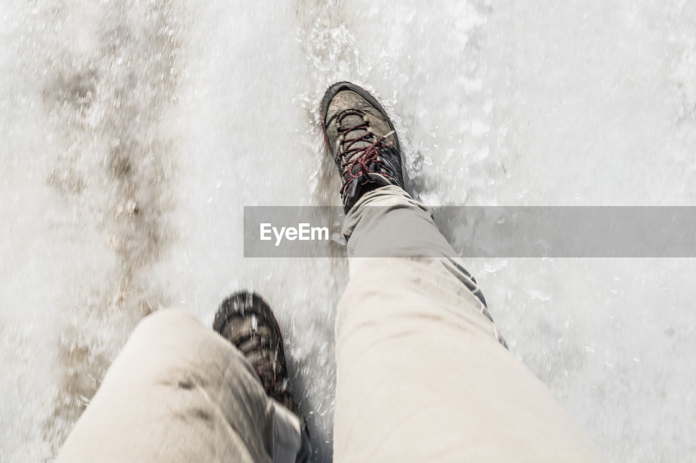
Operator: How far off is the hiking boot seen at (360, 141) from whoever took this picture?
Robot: 28.6 inches, roughly.
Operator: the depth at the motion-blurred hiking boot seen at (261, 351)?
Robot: Around 25.5 inches.
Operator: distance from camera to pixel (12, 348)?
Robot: The camera is 26.7 inches from pixel (12, 348).
